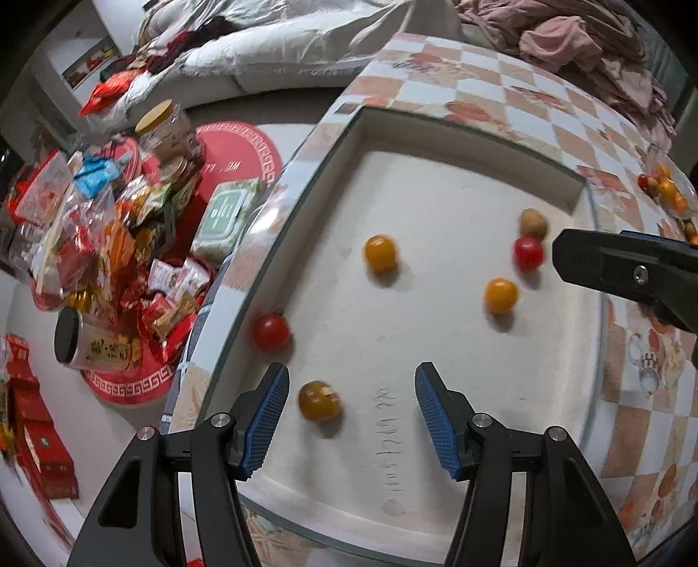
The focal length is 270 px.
Q: Need depth of the white tray at (x=414, y=461) from the camera.
(1) 129 millimeters (2) 60 millimeters
A: (1)
Q: What's the camera's distance to the point at (x=473, y=197)?
(1) 694 millimeters (2) 445 millimeters (3) 286 millimeters (4) 183 millimeters
A: (4)
Q: How far into the scene is the dark yellow tomato at (x=319, y=401), counting from the camera?
(1) 29 millimeters (2) 61 millimeters (3) 129 millimeters (4) 273 millimeters
A: (3)
Q: Give me the depth of the point at (x=518, y=500).
(1) 52 millimeters (2) 25 millimeters (3) 110 millimeters
A: (3)
